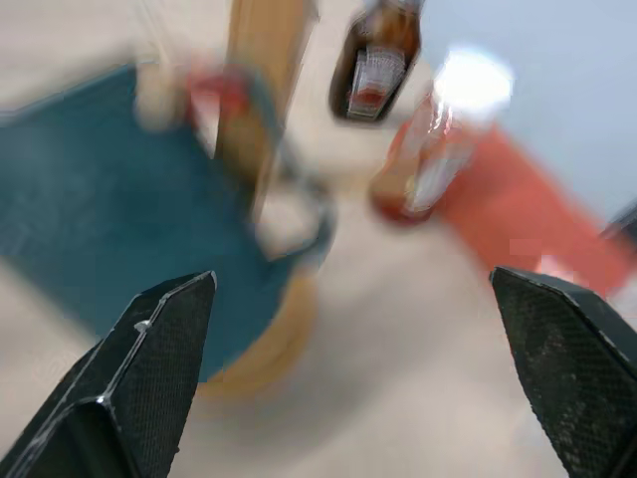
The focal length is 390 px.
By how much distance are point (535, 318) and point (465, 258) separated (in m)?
0.27

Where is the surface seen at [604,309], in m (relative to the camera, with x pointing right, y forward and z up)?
(0.051, 0.068, -0.012)

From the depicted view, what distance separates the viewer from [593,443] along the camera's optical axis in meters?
0.06

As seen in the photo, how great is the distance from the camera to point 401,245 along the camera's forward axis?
1.083ft

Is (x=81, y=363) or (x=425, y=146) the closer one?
(x=81, y=363)

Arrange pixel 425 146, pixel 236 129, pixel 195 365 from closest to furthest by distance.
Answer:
pixel 195 365
pixel 236 129
pixel 425 146

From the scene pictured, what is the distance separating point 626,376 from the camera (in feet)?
0.19

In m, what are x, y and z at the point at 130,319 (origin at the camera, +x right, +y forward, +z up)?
(-0.032, 0.069, -0.014)

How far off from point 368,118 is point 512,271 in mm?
336

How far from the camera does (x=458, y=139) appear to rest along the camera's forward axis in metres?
0.27

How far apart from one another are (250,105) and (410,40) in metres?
0.28

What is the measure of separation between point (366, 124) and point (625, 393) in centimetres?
38.0

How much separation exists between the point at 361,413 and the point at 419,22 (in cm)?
32.9

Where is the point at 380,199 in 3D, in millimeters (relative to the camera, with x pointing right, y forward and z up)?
(55, 319, 32)

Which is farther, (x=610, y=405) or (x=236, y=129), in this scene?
(x=236, y=129)

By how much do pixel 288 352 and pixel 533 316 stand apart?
0.604ft

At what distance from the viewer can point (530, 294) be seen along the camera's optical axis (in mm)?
83

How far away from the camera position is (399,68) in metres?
0.36

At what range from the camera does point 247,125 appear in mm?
137

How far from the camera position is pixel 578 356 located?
67mm

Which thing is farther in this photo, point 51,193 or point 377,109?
point 377,109

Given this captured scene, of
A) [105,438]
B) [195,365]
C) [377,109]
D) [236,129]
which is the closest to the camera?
[105,438]

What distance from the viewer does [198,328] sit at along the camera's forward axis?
0.09m
